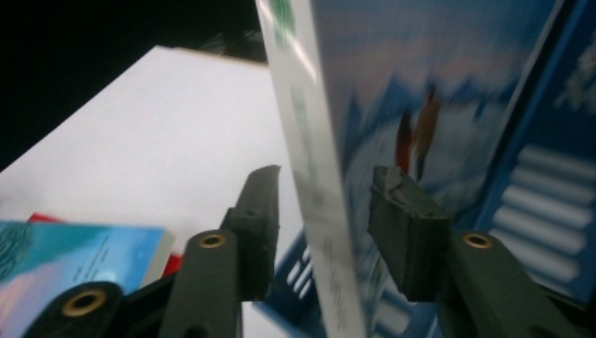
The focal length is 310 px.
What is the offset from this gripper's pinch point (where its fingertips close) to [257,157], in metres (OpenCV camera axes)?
(-0.055, -0.021, 0.242)

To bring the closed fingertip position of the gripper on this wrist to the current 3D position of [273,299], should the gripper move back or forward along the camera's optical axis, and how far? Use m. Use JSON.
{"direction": "forward", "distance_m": 0.071}

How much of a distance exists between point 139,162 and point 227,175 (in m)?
0.133

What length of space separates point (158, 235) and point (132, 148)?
0.205m

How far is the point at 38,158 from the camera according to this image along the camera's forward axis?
0.451 metres

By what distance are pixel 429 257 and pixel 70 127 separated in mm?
570

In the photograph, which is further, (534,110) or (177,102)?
(177,102)

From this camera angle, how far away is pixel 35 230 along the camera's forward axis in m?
0.298

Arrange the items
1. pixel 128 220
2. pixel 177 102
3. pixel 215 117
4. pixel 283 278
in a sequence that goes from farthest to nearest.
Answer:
1. pixel 177 102
2. pixel 215 117
3. pixel 128 220
4. pixel 283 278

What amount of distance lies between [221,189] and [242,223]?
273mm

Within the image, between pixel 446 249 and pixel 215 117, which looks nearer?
pixel 446 249

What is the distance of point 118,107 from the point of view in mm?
481

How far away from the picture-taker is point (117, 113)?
0.473m

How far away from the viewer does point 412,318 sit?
0.221m

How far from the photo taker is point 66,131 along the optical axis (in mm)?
475

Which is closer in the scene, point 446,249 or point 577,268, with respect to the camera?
point 446,249

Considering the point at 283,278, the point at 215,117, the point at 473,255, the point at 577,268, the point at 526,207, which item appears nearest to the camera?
the point at 473,255

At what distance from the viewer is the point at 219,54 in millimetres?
1686

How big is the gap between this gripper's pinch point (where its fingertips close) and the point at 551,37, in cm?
22.0

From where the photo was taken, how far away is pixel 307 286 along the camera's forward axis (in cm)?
22.4

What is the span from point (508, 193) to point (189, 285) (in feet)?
0.942

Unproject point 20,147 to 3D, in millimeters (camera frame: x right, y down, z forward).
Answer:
(-766, -61, 838)

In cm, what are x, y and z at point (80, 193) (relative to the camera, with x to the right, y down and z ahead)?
(-27.5, 3.1, 38.5)

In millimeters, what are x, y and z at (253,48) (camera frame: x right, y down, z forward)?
(-242, -663, 1678)

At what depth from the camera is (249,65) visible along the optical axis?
47.5cm

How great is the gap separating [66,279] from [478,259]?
31.2cm

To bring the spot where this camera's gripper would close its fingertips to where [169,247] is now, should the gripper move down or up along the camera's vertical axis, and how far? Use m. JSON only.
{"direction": "down", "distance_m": 0.062}
